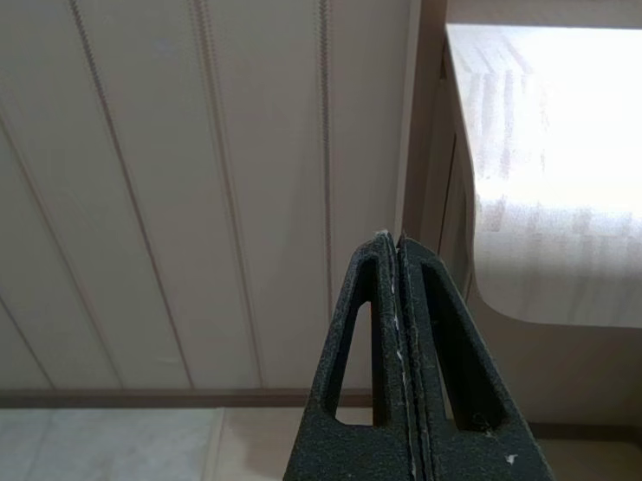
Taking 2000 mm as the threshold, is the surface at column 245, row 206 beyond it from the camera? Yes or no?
No
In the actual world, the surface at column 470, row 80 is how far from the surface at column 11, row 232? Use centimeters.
73.3
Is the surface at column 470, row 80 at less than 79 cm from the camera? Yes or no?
Yes
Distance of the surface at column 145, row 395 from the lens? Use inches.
42.4
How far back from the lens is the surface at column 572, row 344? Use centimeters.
83.6
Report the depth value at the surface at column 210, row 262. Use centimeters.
84.6
